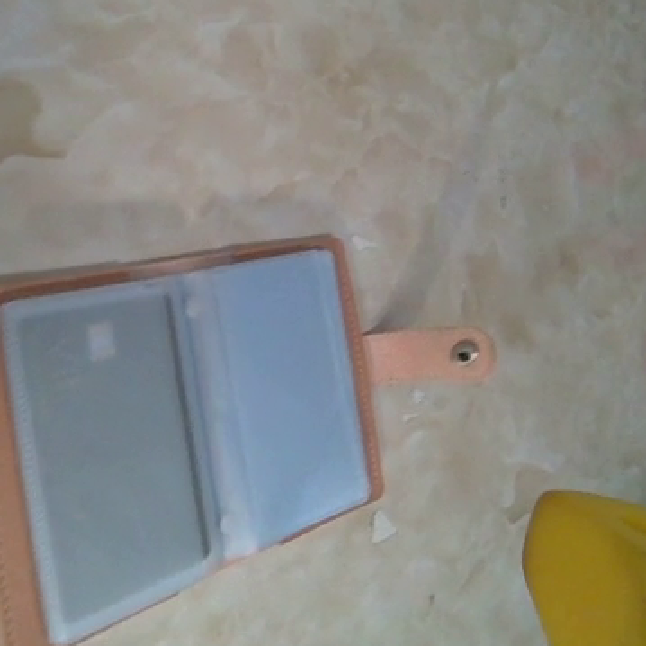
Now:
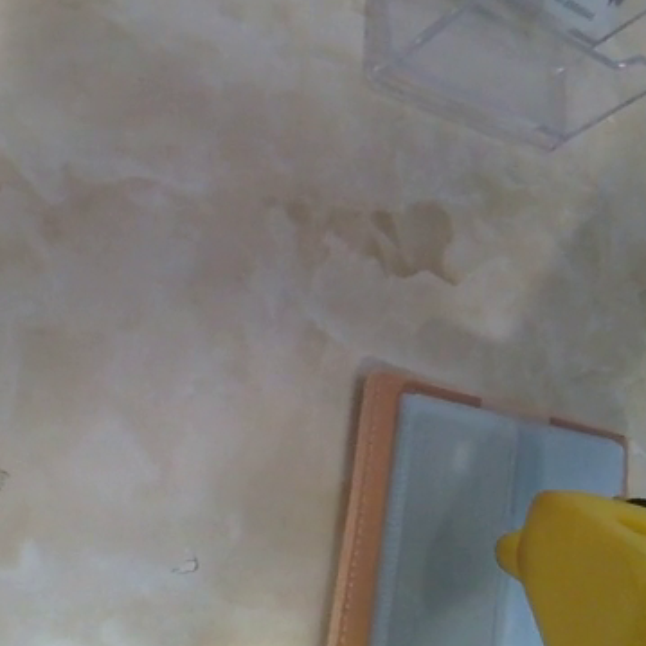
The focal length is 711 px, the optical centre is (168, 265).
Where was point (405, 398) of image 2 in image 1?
[3, 309]
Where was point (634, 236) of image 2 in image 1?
[305, 22]
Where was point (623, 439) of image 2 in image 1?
[334, 242]
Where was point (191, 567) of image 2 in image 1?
out of view
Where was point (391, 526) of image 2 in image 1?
[26, 444]
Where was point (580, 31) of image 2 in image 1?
out of view
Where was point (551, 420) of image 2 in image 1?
[234, 255]
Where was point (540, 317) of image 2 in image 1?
[195, 152]
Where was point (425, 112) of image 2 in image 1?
out of view
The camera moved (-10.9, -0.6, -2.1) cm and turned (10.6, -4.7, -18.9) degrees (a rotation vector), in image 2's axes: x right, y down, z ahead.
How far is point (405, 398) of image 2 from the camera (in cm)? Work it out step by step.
Match in image 1: (3, 309)
Lens distortion: small
With the camera's turn undone = (3, 309) rotated by (-10.6, 4.7, 18.9) degrees = (33, 392)
Parallax in x = 33 - 405 = -372 px
Pixels from centre = 33 - 168 = -135 px
Depth = (focal length · move right - pixels from centre · move ahead) / parallax = (711 · (-10.9) - (-135) · (-2.1)) / (-372) = (-7749.9 - 283.5) / (-372) = -8033.4 / (-372) = 21.6 cm
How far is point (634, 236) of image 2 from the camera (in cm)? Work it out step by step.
Match in image 1: (305, 22)
Lens distortion: too large to triangulate
Depth ≈ 31.3 cm
